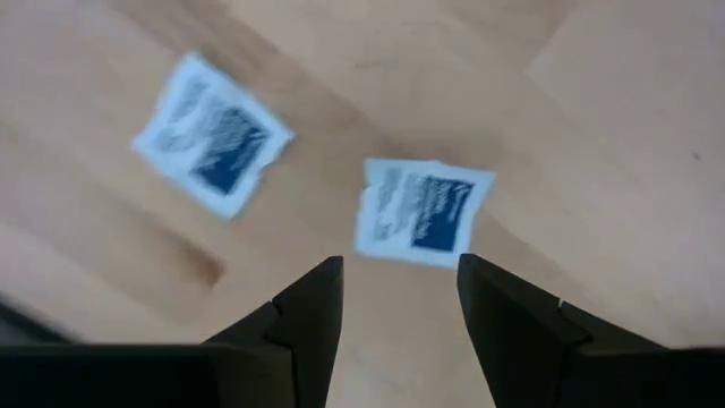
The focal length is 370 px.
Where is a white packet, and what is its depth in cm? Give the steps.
Position in the image: (215, 136)
Edge pixels: (159, 99), (261, 174)
Apparent size = √((261 - 159)² + (174 - 99)²) = 127 px
True size ≈ 4.9 cm
Depth = focal length · true size / apparent size = 370 · 4.9 / 127 = 14.3 cm
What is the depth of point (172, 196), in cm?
15.8
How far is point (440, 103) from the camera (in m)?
0.138
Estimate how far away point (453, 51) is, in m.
0.132
